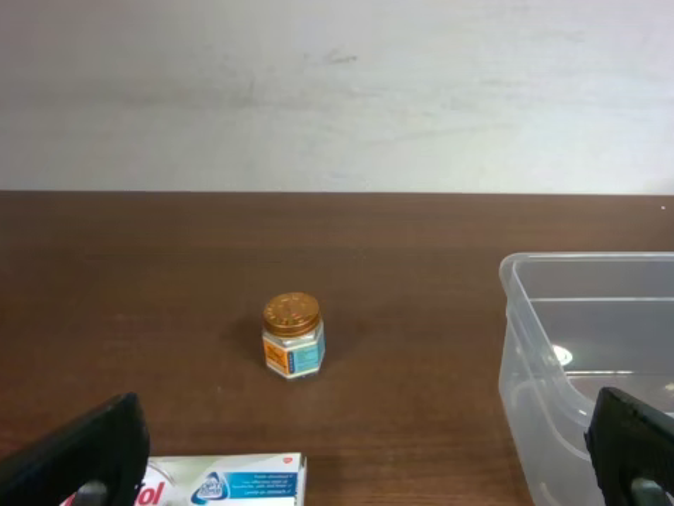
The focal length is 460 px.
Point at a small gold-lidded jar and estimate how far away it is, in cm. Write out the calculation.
Pixel: (294, 327)
Edge pixels: (293, 293), (293, 378)
Apparent size = 378 − 293 = 85 px
Actual size ≈ 6.1 cm
Depth = focal length × actual size ÷ apparent size = 460 × 6.1 ÷ 85 = 33.0 cm
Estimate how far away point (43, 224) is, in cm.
54.5
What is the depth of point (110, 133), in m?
0.595
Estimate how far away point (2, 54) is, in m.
0.547
